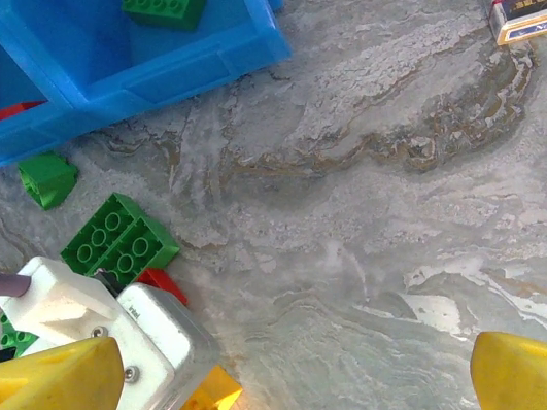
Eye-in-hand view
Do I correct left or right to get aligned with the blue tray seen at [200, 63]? Left
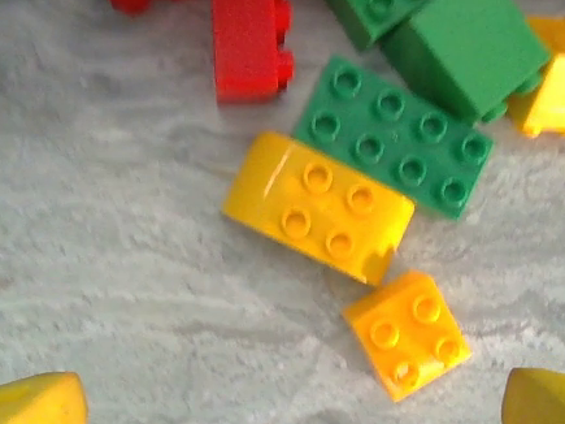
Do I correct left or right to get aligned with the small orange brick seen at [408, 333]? Right
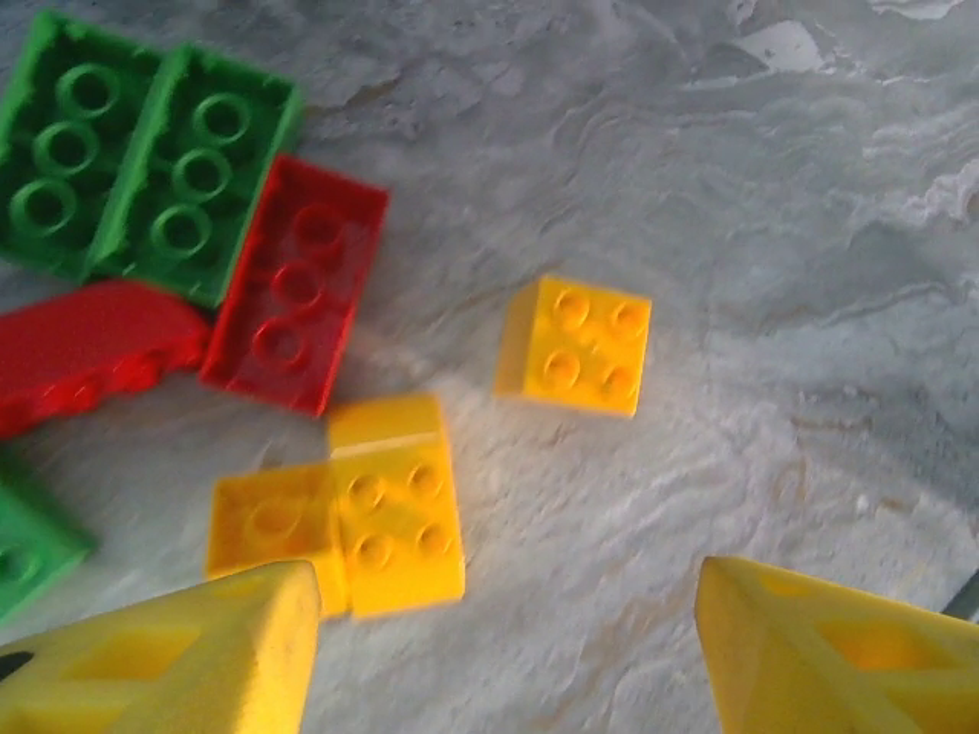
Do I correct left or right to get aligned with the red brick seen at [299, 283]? Left
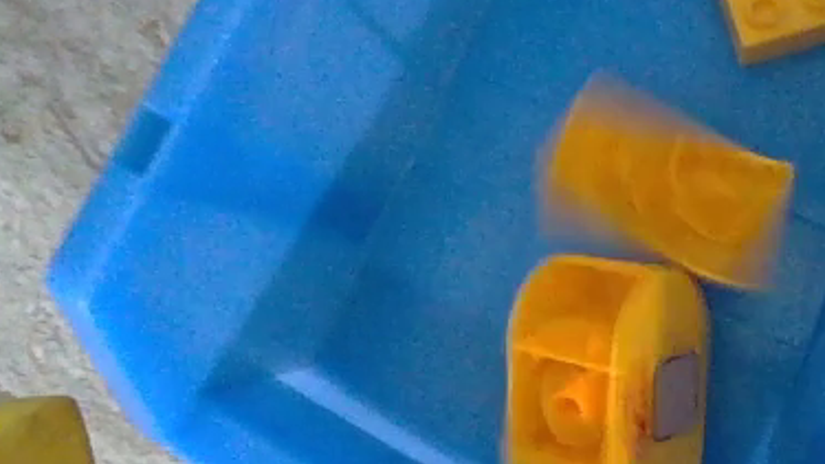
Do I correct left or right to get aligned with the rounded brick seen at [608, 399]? Right
